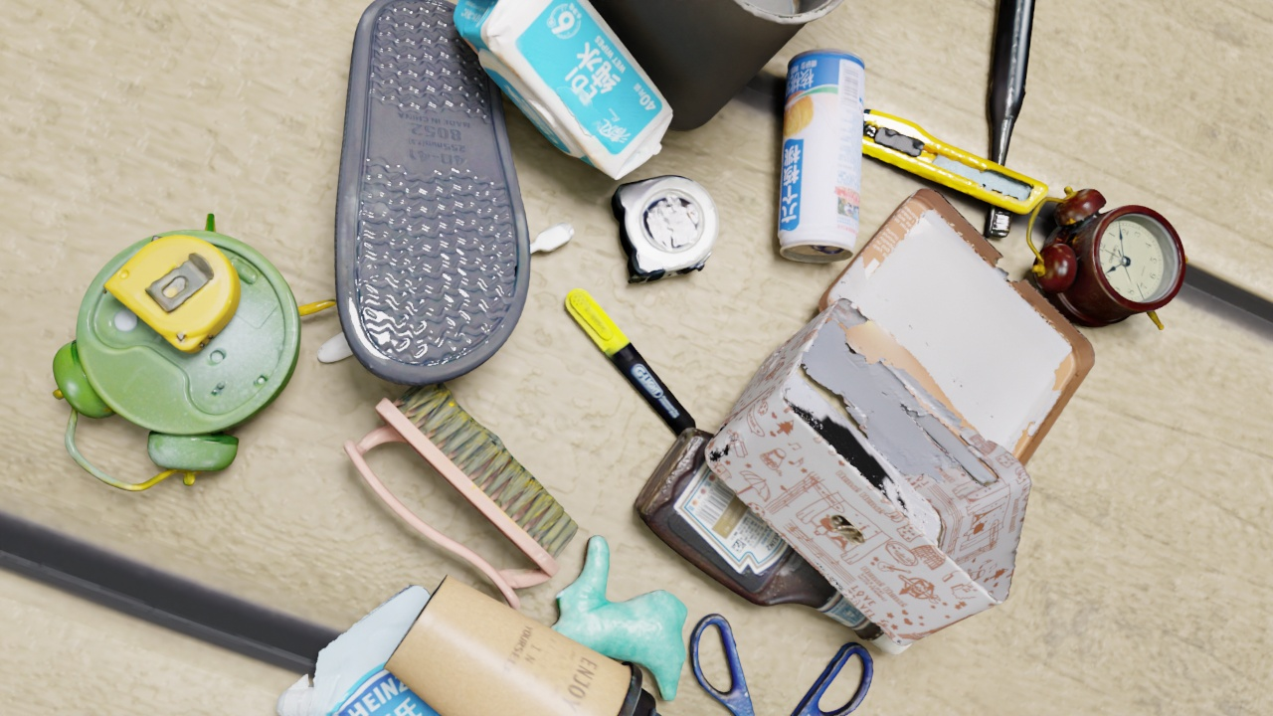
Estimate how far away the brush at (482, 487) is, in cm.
54.8
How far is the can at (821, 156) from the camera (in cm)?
61.7
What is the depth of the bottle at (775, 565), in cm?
58.6
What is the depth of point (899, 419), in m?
0.536
